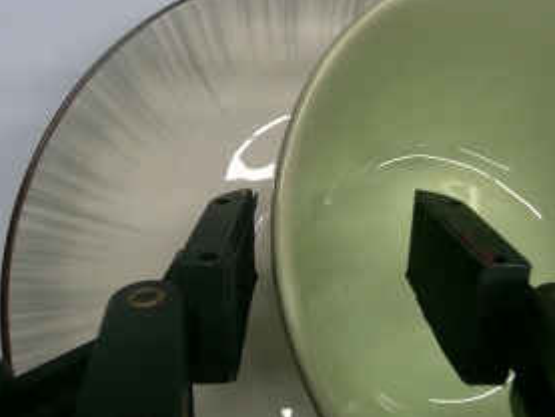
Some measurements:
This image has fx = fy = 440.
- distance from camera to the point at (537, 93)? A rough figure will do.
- 12 cm
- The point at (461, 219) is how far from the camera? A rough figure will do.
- 8 cm
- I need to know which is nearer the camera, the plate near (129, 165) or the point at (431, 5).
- the point at (431, 5)
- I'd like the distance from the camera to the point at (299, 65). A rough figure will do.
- 15 cm
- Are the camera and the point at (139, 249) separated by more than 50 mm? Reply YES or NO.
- YES
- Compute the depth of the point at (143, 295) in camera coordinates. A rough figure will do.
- 7 cm
